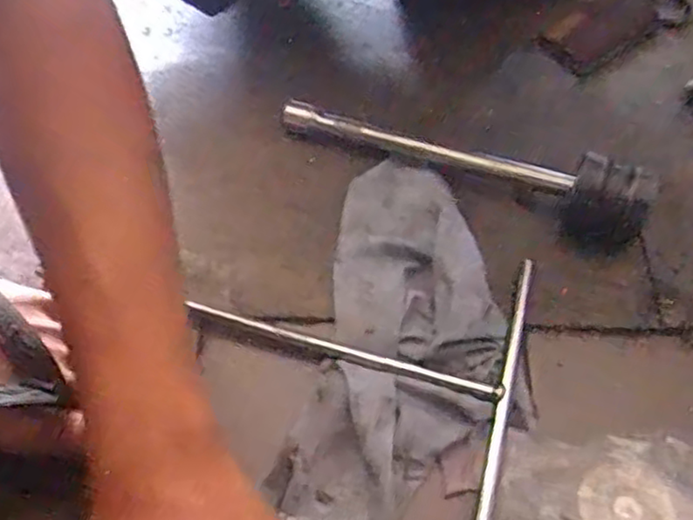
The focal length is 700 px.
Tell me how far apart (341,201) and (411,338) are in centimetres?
11.8

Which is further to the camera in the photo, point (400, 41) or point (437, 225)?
point (400, 41)

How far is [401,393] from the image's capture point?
40.0cm

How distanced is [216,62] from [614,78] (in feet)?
1.060

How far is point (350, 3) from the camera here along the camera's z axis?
1.934 feet

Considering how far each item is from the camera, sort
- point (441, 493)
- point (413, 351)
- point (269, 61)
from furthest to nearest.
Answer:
point (269, 61), point (413, 351), point (441, 493)

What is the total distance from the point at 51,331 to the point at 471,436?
0.801ft

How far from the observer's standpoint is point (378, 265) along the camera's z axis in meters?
0.456

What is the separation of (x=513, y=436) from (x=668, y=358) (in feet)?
0.369

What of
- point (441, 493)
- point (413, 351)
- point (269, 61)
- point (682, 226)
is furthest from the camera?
point (269, 61)

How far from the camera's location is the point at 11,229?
484 millimetres

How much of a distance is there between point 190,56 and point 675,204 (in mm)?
385

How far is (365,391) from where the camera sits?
0.399 meters

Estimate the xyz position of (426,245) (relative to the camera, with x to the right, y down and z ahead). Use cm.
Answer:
(5.2, -0.9, 45.4)

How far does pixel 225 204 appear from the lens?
0.501 metres

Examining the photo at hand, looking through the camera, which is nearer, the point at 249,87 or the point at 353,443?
the point at 353,443

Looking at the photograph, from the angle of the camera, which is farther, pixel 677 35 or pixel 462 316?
pixel 677 35

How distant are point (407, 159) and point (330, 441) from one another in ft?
0.692

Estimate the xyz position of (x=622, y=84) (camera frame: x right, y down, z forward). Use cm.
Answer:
(22.1, -14.1, 55.9)

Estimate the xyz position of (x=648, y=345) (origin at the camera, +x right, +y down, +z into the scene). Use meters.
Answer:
(0.188, 0.053, 0.436)

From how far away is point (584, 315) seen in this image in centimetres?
45.1

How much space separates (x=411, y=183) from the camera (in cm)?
48.8

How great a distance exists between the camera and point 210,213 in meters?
0.498
